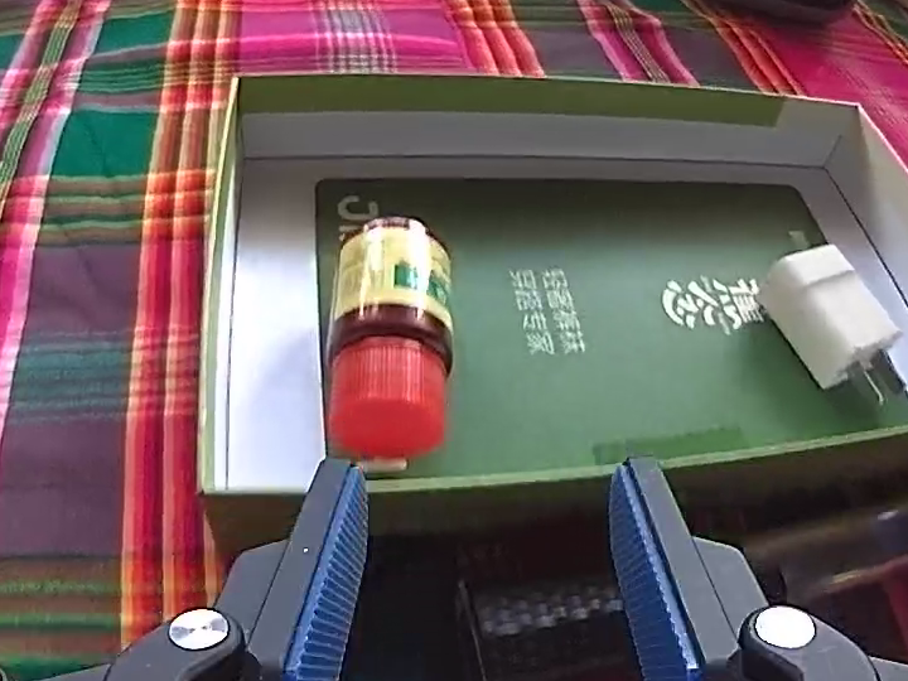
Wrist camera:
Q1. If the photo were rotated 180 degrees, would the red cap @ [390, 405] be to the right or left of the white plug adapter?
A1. right

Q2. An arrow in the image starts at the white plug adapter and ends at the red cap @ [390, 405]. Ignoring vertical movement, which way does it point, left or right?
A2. left

